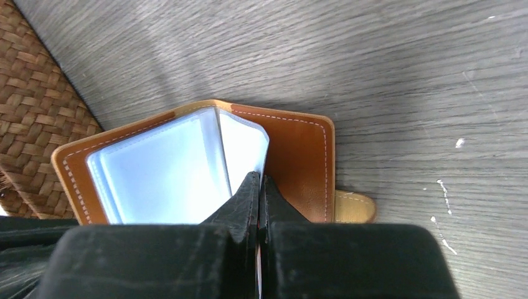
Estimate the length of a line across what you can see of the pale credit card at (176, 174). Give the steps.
Physical span ≈ 8.4 cm
Opposite edges: (100, 205), (268, 139)
Span in the image = √((268 - 100)² + (205 - 139)²) = 180 px
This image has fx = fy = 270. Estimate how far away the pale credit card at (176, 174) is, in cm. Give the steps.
Distance = focal length × physical span / span in the image = 270 × 8.4 / 180 = 12.6 cm
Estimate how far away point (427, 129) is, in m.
0.10
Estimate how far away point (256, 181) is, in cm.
12.8
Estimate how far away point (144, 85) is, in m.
0.19
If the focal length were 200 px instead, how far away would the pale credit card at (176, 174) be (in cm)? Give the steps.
Distance = focal length × physical span / span in the image = 200 × 8.4 / 180 = 9.3 cm
